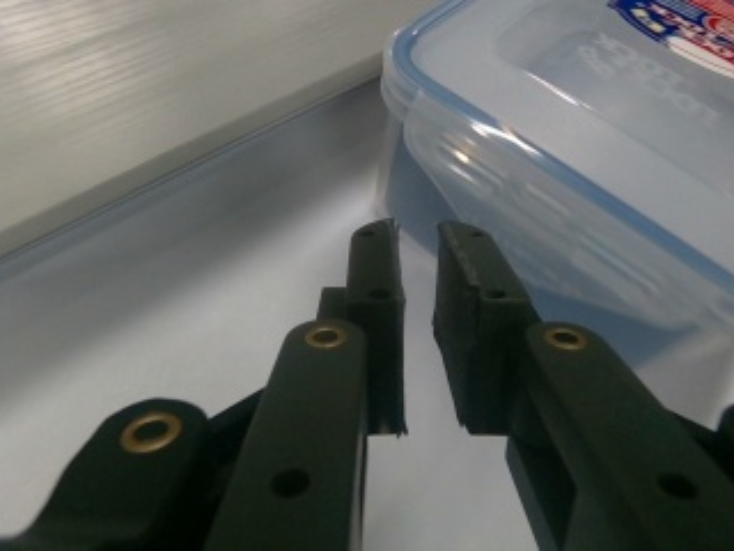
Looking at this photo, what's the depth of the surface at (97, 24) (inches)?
7.8in.

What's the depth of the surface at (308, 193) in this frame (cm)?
18.7cm.

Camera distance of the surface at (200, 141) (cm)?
17.7cm.

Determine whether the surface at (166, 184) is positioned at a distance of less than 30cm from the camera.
Yep.

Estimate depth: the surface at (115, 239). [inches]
6.6in.

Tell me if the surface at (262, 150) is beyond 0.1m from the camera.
Yep.

